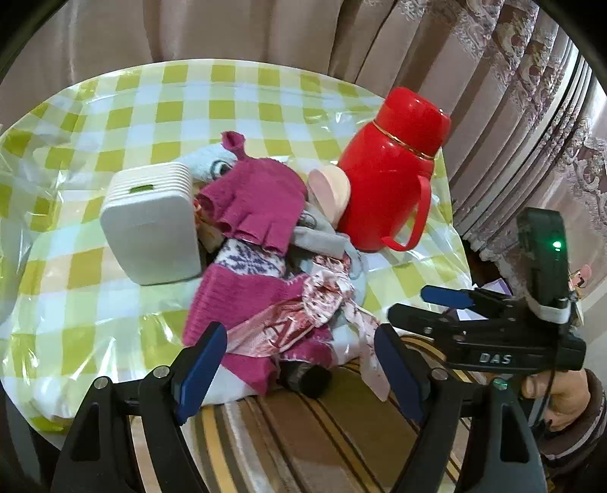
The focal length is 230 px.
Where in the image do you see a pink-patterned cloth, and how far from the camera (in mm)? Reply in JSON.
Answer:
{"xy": [311, 315], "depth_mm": 202}

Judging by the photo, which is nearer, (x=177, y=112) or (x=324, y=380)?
(x=324, y=380)

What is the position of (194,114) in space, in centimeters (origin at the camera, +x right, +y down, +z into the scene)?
(-21.5, -29.9, 37.4)

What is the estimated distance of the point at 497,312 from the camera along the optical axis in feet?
0.50

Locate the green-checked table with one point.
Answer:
[114, 125]

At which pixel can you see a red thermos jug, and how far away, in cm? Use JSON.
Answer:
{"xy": [395, 171], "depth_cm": 24.1}

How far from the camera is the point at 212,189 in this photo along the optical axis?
0.639ft

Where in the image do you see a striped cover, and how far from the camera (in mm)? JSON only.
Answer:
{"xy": [323, 436], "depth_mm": 140}

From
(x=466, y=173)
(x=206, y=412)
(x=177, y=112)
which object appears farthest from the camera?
(x=466, y=173)

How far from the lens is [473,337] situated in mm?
106

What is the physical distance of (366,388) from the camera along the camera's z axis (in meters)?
0.18

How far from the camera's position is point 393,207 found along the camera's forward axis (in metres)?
0.27

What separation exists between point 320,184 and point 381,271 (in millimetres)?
151

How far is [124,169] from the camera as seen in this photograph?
0.30 meters

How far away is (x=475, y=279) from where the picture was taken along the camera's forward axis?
1.41 m

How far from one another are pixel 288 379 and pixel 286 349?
0.100 feet

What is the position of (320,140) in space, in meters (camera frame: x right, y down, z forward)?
(0.046, -0.274, 0.480)

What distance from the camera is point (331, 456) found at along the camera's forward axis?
0.12 metres

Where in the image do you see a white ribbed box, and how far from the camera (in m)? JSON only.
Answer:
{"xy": [151, 224], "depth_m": 0.157}

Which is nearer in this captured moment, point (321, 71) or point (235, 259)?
point (235, 259)

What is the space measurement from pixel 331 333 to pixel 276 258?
10.4cm

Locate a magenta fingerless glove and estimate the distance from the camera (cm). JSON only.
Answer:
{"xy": [258, 201], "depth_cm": 23.0}

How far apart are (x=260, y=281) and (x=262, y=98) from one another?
45.6 cm
